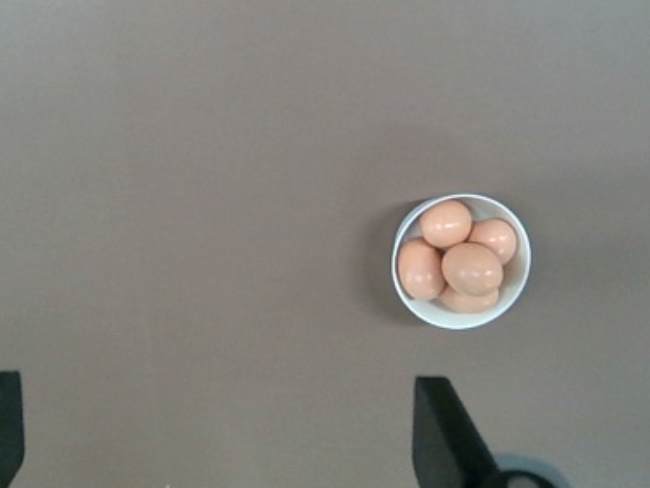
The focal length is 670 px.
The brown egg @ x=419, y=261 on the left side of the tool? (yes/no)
no
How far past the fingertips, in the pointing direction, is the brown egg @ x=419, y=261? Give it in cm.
The brown egg @ x=419, y=261: 39.4 centimetres.
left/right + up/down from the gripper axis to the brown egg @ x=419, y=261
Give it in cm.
Move the gripper 14.3 centimetres right and 8.3 centimetres down.
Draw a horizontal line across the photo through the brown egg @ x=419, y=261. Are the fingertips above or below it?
The fingertips appear below the brown egg @ x=419, y=261 in the photo.
